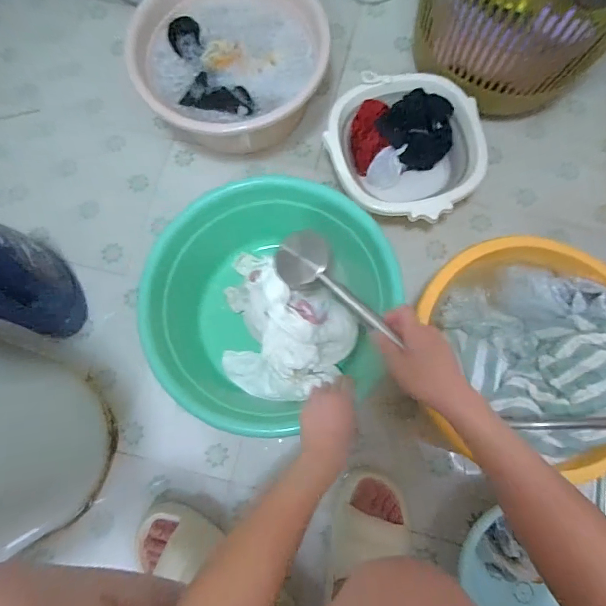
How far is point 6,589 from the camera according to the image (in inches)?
11.48

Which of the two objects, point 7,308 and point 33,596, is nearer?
point 33,596

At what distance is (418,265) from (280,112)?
375mm

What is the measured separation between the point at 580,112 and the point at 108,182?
3.176 ft

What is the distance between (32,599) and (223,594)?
5.59 inches

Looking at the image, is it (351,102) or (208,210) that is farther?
(351,102)

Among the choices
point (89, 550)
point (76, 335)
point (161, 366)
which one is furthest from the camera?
point (76, 335)

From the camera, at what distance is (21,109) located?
0.85m

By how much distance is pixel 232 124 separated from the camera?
27.56 inches

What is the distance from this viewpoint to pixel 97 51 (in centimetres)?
85.2

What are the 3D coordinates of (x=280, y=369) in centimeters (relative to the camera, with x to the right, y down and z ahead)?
(-3.5, 10.7, 62.6)

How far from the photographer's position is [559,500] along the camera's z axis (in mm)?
317

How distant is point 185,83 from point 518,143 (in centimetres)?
65.0

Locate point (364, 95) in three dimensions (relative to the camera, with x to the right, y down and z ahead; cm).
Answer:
(11.2, -37.7, 70.3)

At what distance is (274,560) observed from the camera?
35.5 centimetres

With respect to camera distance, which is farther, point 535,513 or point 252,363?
point 252,363

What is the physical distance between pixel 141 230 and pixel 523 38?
0.72m

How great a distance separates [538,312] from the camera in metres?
0.60

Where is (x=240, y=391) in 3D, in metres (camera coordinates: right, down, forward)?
(-0.106, 0.150, 0.665)

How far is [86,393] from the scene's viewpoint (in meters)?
0.71

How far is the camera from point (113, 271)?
0.75 meters

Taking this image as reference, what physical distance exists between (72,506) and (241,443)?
312 millimetres

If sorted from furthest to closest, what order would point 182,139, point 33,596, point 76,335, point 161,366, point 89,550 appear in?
1. point 182,139
2. point 76,335
3. point 89,550
4. point 161,366
5. point 33,596
